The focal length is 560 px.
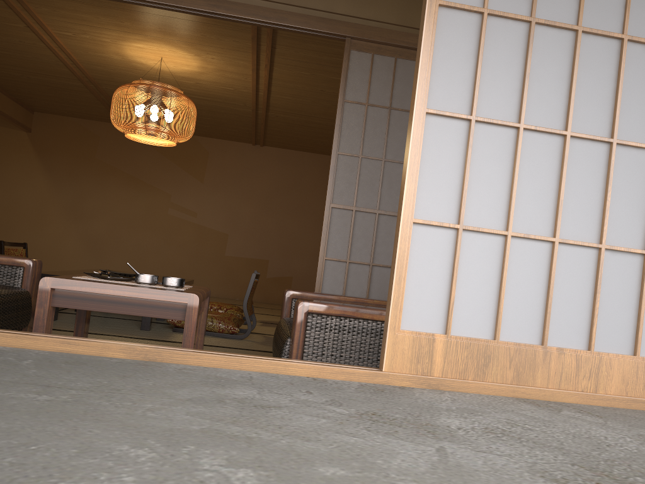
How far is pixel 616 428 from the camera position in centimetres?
122

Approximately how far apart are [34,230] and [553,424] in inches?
348

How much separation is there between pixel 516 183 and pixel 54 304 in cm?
155

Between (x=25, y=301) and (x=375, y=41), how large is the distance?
7.27 feet

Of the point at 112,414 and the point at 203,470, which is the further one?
the point at 112,414

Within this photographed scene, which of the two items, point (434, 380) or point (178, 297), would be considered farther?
point (178, 297)

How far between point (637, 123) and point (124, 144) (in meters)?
7.35

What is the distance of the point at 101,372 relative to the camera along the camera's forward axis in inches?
45.1

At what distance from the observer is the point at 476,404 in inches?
50.9

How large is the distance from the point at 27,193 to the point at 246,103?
13.5 ft

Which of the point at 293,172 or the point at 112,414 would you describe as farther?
the point at 293,172

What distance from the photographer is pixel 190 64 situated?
18.2 feet

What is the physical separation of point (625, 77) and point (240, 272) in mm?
6392

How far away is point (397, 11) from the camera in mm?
3199

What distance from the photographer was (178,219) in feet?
28.8

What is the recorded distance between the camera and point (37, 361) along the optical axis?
1.18 meters

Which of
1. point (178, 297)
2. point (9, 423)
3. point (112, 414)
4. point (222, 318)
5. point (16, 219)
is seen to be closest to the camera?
point (9, 423)

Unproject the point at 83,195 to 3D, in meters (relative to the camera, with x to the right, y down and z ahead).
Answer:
(-3.68, -0.89, 8.61)

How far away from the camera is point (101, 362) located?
124 centimetres

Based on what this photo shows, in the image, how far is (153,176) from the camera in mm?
8740

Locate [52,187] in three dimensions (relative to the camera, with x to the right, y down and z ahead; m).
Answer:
(-4.13, -1.01, 8.56)

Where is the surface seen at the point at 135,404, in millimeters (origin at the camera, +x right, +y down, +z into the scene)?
(-317, 256, 946)

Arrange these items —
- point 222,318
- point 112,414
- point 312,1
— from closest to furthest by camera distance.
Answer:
point 112,414 → point 312,1 → point 222,318
